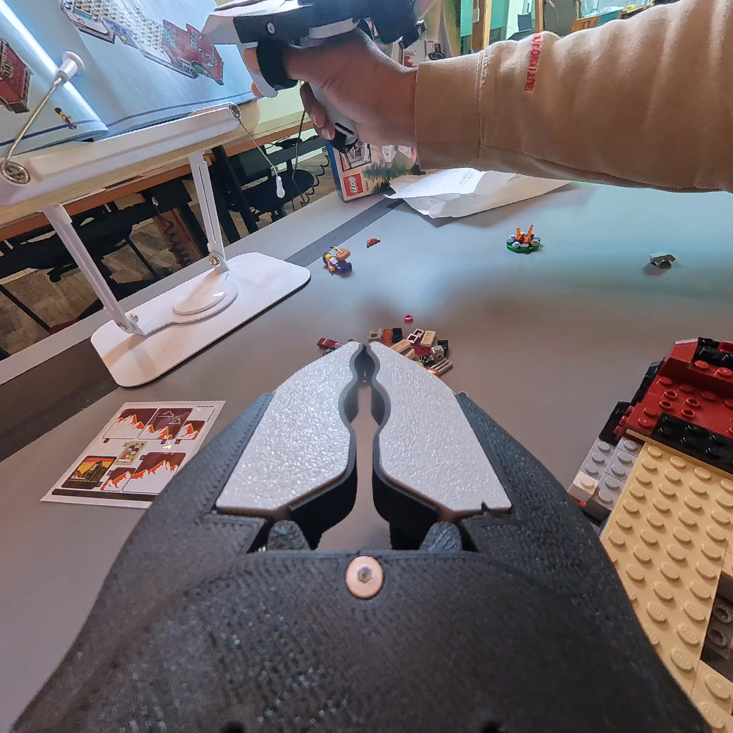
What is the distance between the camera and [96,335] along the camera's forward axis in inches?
13.81

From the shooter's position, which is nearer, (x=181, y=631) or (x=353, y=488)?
(x=181, y=631)

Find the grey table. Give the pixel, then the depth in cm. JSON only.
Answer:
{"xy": [535, 357], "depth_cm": 21.9}

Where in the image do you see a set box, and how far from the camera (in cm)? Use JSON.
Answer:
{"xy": [357, 174], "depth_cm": 52.8}

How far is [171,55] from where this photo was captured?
0.824 ft

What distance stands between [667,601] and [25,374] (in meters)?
0.520

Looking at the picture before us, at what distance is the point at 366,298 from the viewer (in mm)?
313

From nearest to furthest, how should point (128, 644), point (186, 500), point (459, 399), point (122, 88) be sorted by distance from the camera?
point (128, 644), point (186, 500), point (459, 399), point (122, 88)

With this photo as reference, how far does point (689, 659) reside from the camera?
9.5cm

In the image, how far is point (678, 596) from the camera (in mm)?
106

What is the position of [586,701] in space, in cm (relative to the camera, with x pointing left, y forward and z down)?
(-2.8, 3.8, 4.2)

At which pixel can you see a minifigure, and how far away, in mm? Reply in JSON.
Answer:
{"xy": [337, 260], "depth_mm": 369}

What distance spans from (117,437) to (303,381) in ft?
0.731

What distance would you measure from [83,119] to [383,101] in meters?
0.218

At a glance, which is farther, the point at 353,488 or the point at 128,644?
the point at 353,488

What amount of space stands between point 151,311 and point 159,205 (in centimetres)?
126.6

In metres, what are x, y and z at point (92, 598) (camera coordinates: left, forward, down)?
(0.140, 0.157, 0.119)

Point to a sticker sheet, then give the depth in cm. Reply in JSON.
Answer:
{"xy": [134, 452], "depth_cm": 22.2}

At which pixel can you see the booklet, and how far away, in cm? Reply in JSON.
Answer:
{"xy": [139, 59], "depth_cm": 23.0}

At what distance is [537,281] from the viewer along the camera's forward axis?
28.3 centimetres

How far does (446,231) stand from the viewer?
1.292ft

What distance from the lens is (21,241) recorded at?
1.365 metres
